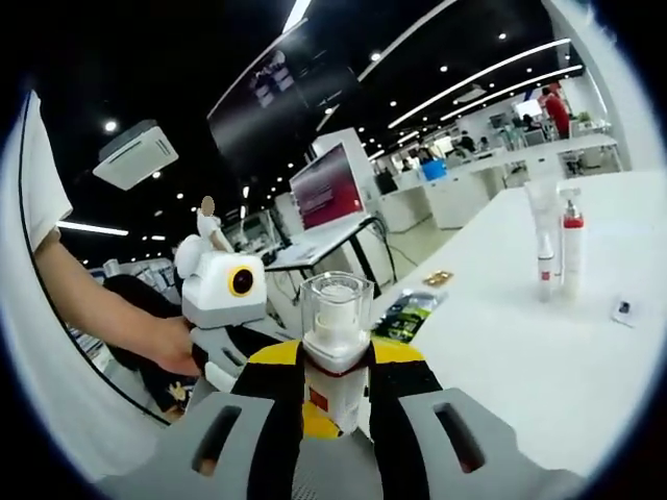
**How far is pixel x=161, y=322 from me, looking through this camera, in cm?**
Estimated at 16.3 cm.

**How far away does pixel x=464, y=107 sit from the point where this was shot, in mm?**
That's 4064 mm.

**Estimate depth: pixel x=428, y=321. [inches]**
14.2 in, roughly.

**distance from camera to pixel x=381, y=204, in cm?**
About 391.0 cm.

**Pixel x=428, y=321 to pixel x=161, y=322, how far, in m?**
It's about 0.406 m.

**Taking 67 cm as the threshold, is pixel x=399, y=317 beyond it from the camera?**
nope

